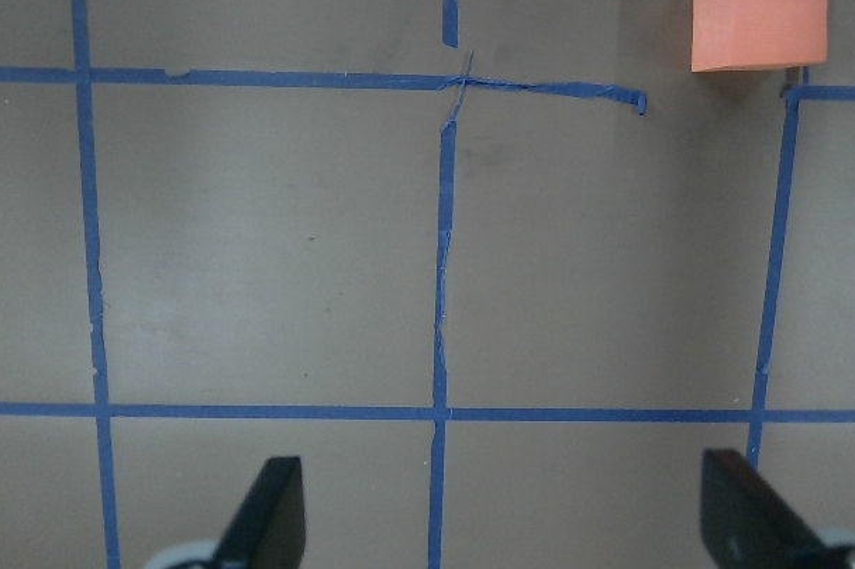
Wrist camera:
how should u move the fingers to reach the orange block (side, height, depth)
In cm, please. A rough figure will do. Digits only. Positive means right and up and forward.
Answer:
(+17, +17, +24)
